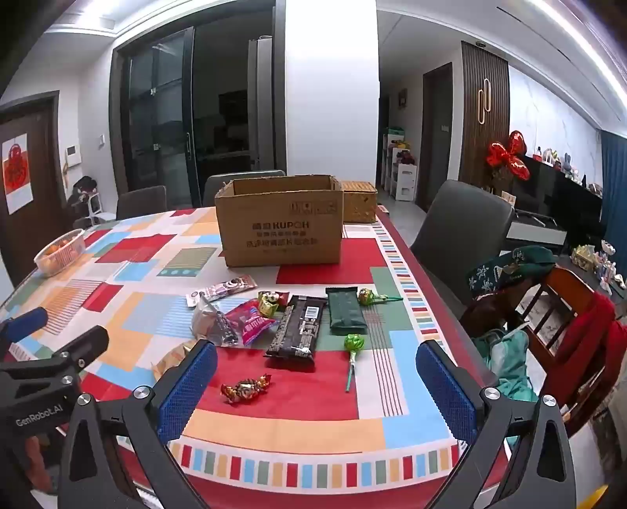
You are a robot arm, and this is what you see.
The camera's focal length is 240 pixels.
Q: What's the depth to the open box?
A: 432 mm, roughly.
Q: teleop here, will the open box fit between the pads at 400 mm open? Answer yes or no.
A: yes
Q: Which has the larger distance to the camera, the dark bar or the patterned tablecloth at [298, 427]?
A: The dark bar is the more distant one.
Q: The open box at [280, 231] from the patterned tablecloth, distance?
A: Straight line: 325 mm.
